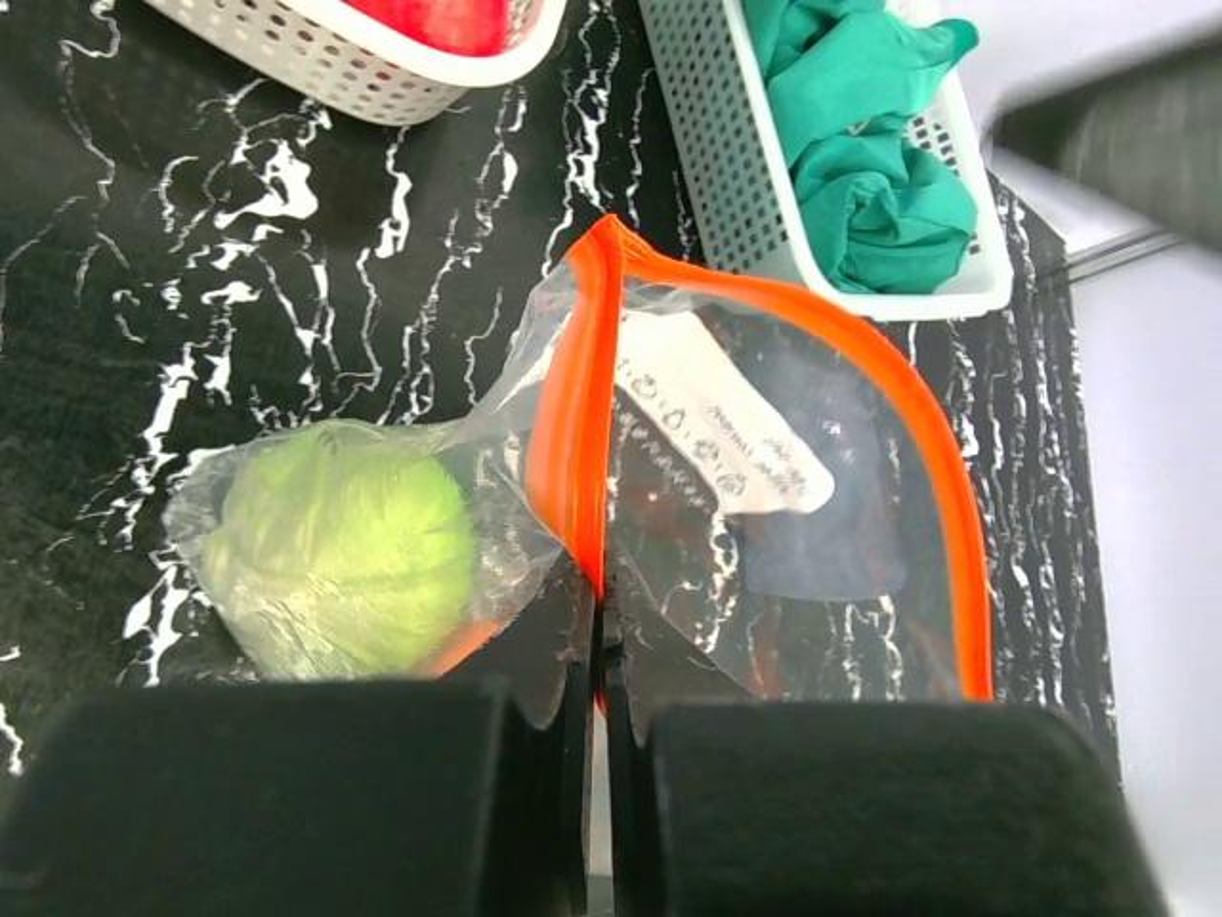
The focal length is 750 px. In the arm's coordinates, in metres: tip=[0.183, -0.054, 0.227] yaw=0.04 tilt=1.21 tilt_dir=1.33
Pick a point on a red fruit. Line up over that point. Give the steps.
Red fruit: pixel (485, 29)
Going straight down, the gripper lands at: (355, 604)
Offset right in the image ≈ 0.026 m
Offset up in the image ≈ 0.258 m
Image right, in the arm's axes = (cos(yaw), sin(yaw)) = (cos(0.04), sin(0.04)) = (0.999, 0.040)
Image up, in the arm's axes = (-sin(yaw), cos(yaw)) = (-0.040, 0.999)
Move = offset right × image right + offset up × image up = 0.026 × (0.999, 0.040) + 0.258 × (-0.040, 0.999) = (0.016, 0.259) m
Target = tip + move = (0.183, -0.054) + (0.016, 0.259) = (0.199, 0.205) m
Length of the move = √(0.016² + 0.259²) = 0.259 m
Lined up before moving (within 0.02 m)? 0.259 ≥ 0.02, so no
